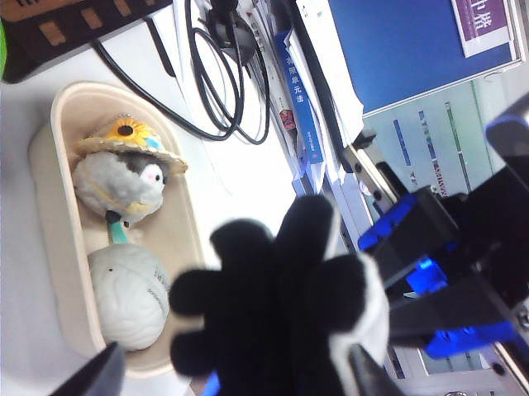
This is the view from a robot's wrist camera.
Input: From the wrist camera, does the octopus seen at x=281, y=305 show up left or right of the gripper? Answer in a sentence.
Output: It's right for the octopus seen at x=281, y=305.
Input: Distance from the jaw tips to the octopus seen at x=281, y=305 along the approach axis? Tell me briefly.
Output: 12 millimeters in the pointing direction.
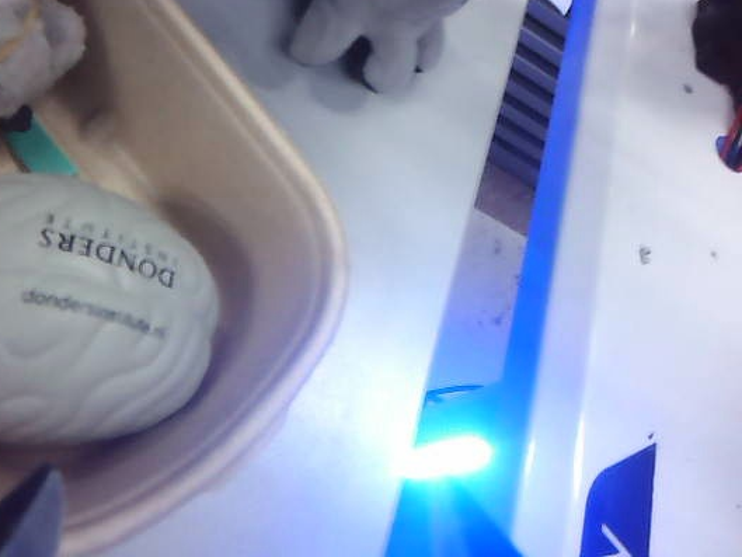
Input: From the wrist camera, does the foam brain ball seen at x=48, y=298 show up left or right of the gripper? Answer in a sentence.
Output: It's left for the foam brain ball seen at x=48, y=298.
Input: Distance from the jaw tips to the foam brain ball seen at x=48, y=298 along the approach axis? Tell me briefly.
Output: 39 millimeters in the pointing direction.
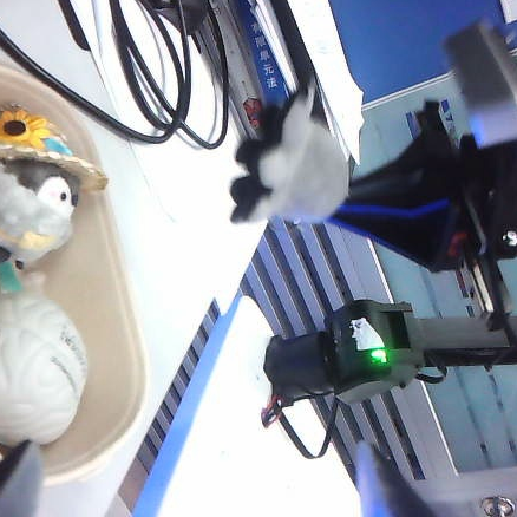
Input: From the wrist camera, does the white brain-shaped ball show up left or right of the gripper? Answer in a sentence.
Output: It's left for the white brain-shaped ball.
Input: Distance from the jaw tips to the white brain-shaped ball along the approach axis? Tell me briefly.
Output: 100 millimeters in the pointing direction.
